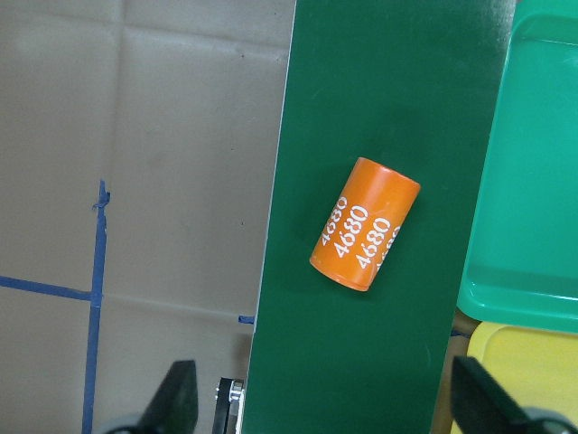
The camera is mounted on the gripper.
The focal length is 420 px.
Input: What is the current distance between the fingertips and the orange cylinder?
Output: 13.9 centimetres
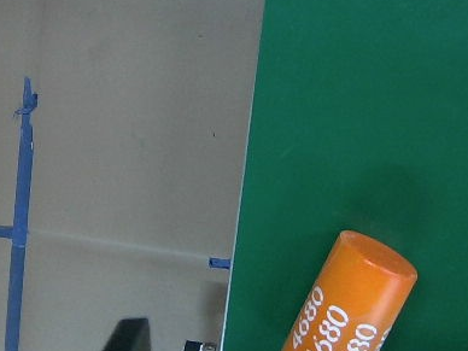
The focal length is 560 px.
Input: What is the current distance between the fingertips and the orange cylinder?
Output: 12.7 centimetres
